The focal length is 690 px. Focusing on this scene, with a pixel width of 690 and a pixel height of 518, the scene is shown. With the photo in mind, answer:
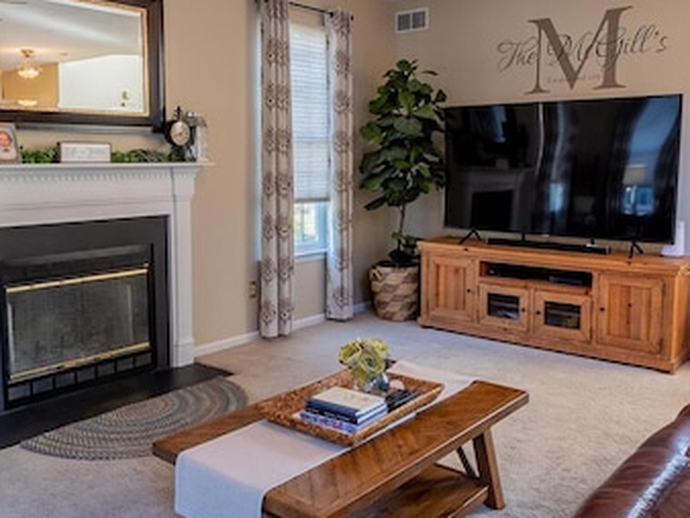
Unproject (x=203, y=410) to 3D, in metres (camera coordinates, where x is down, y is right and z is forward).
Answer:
(0.80, -0.75, 3.62)

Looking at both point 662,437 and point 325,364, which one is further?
point 325,364

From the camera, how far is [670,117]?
4440 mm

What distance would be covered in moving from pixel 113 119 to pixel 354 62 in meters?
2.36

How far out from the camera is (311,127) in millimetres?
5299

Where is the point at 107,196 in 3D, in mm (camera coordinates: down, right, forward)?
(-354, -1349, 3856)

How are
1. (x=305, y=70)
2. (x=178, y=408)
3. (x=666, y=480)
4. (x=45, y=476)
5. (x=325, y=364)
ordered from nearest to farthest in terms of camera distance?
(x=666, y=480) < (x=45, y=476) < (x=178, y=408) < (x=325, y=364) < (x=305, y=70)

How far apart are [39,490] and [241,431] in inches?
43.8

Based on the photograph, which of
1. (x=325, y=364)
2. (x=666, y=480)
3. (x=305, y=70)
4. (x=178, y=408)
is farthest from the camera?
(x=305, y=70)

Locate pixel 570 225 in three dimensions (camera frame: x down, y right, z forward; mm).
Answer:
(-239, 1573, 4896)

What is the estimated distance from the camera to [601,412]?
12.1 feet

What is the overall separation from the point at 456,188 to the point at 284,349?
185cm

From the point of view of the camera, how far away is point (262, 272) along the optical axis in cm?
489

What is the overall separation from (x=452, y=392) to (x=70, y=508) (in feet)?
4.92

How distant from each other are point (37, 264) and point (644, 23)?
413 centimetres

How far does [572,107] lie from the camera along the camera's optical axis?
4.78 meters

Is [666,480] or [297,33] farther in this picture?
[297,33]

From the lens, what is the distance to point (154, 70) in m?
4.10

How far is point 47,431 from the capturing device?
3.30 m

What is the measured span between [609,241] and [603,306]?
0.58m

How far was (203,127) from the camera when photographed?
14.1 ft

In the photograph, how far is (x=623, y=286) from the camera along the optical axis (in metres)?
4.47

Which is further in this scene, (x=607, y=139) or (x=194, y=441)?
(x=607, y=139)
